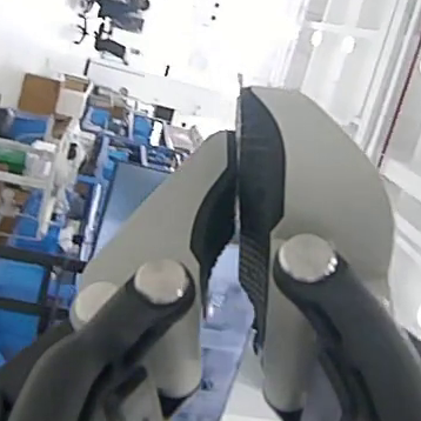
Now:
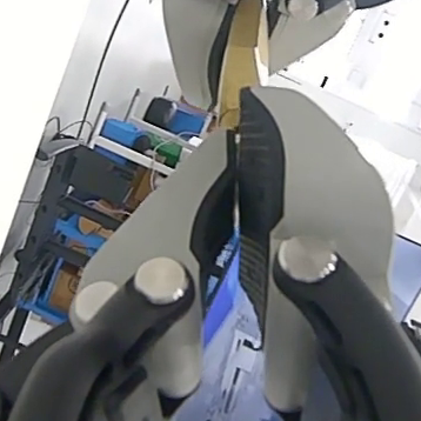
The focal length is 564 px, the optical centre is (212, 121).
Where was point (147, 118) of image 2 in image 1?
out of view
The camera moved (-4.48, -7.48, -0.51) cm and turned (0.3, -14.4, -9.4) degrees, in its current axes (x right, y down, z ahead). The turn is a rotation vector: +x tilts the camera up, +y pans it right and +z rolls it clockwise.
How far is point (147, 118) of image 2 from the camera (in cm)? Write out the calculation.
Match in image 1: out of view, so can't triangulate
Depth by eye ~ 439.7 cm
